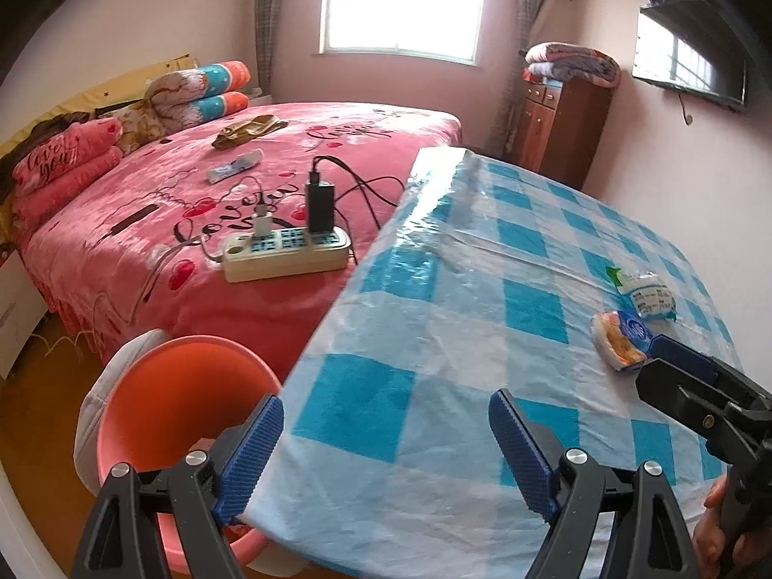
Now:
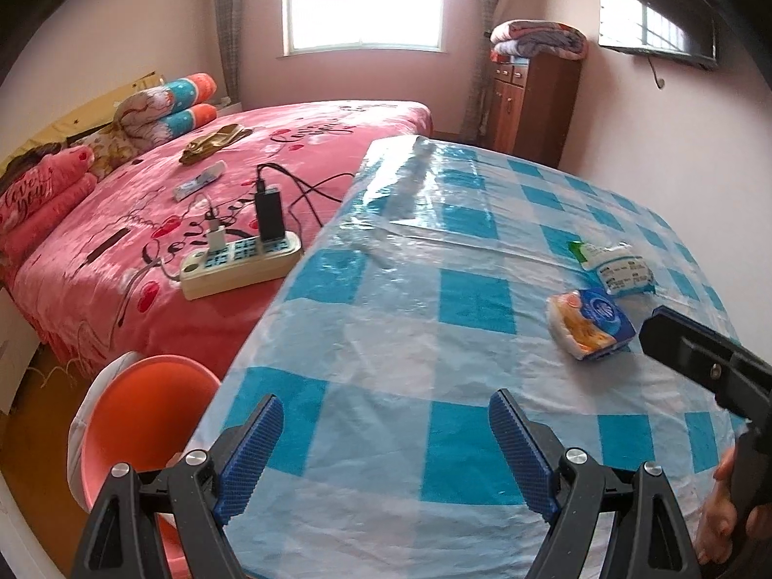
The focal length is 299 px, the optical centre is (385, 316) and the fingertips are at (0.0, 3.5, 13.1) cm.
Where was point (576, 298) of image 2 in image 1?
[615, 317]
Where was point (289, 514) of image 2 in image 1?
[380, 501]
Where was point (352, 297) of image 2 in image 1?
[430, 295]
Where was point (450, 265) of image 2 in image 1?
[510, 276]
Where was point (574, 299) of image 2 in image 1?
[614, 317]
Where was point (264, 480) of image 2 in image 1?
[352, 469]
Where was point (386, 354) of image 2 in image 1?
[465, 351]
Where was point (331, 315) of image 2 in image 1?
[412, 310]
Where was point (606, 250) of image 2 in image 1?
[638, 278]
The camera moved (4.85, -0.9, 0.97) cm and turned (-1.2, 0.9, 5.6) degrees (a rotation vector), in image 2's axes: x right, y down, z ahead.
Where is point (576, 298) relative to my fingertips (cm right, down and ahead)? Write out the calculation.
In image 1: (615, 317)
Lens distortion: too large to triangulate
Estimated depth ≈ 19.3 cm
Right of the camera ≈ 14.5 cm
Down from the camera ≈ -1.3 cm
Offset = (right, down, depth) - fingertips = (14.5, -1.3, 19.3) - (0.0, 3.5, 13.1) = (14.5, -4.8, 6.2) cm
Between the fingers? no
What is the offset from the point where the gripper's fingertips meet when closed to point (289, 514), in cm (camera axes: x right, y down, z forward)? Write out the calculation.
In image 1: (380, 501)
Lens distortion: too large to triangulate
Estimated depth ≈ 11.1 cm
Right of the camera ≈ -4.4 cm
Down from the camera ≈ 9.2 cm
Offset = (right, down, depth) - fingertips = (-4.4, 9.2, 11.1) - (0.0, 3.5, 13.1) = (-4.4, 5.7, -2.0) cm
Between the fingers? no
